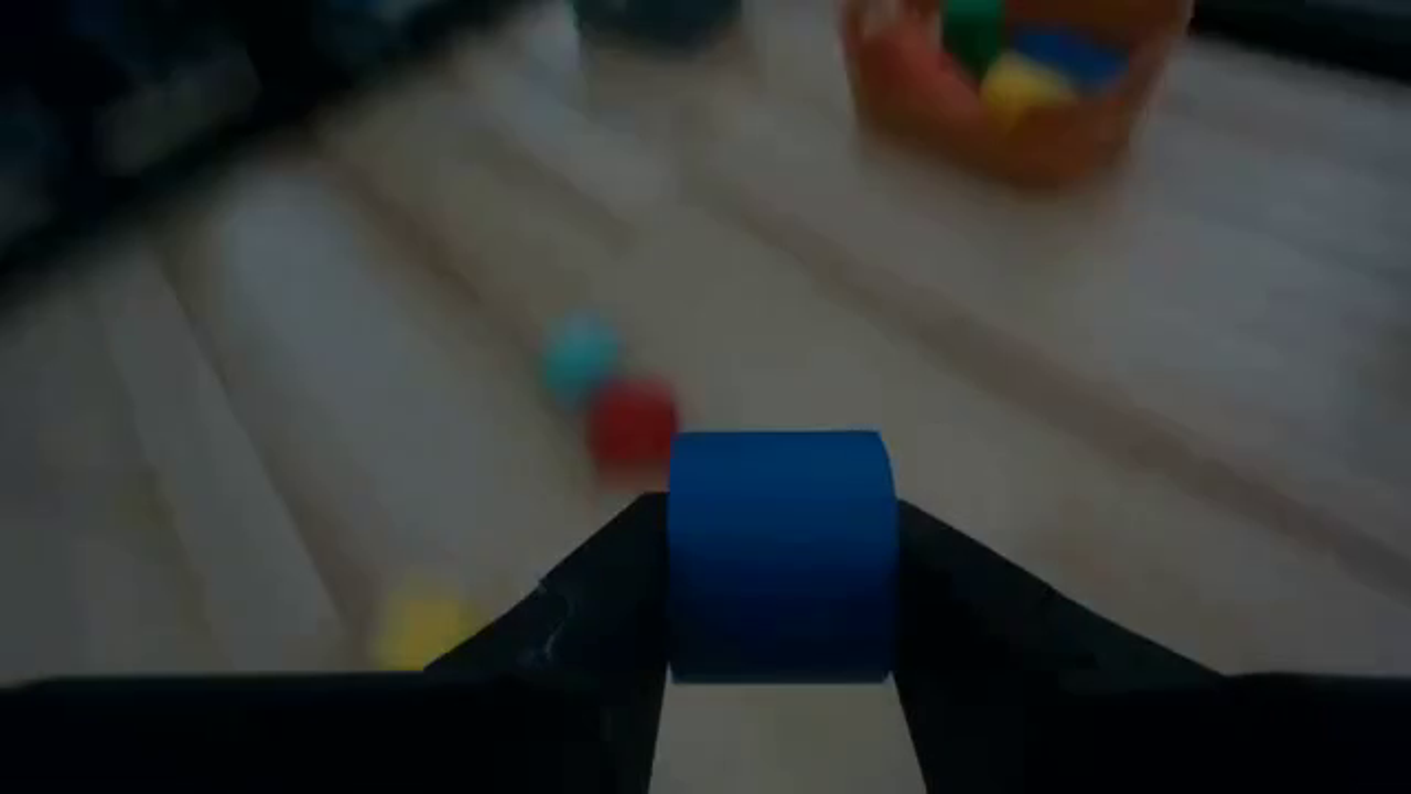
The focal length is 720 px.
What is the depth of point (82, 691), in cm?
3.6
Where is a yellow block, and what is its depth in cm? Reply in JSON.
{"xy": [1021, 87], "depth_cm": 35.8}
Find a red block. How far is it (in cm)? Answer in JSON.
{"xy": [633, 422], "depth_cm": 29.3}
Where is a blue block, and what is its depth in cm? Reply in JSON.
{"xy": [1090, 62], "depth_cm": 35.8}
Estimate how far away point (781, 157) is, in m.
0.41
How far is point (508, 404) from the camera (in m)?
0.34
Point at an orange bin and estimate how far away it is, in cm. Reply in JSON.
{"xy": [1046, 151], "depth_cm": 33.6}
